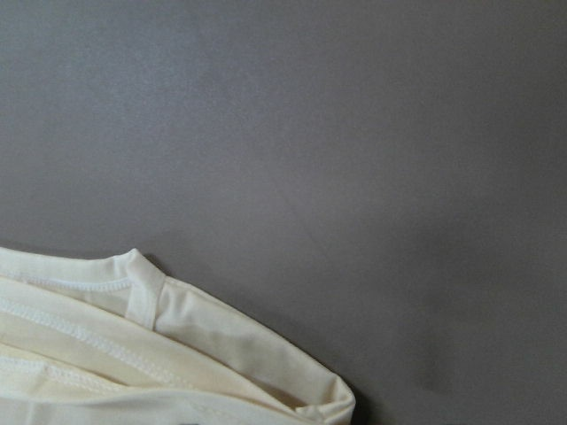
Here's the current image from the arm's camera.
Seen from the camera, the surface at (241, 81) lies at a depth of 0.19 meters.
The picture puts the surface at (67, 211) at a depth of 0.21 meters.
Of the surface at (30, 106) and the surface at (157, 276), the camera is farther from the surface at (30, 106).
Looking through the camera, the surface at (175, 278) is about 0.19 meters away.
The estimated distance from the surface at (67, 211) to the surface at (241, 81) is 0.12 meters.
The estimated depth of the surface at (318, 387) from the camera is 0.17 meters.
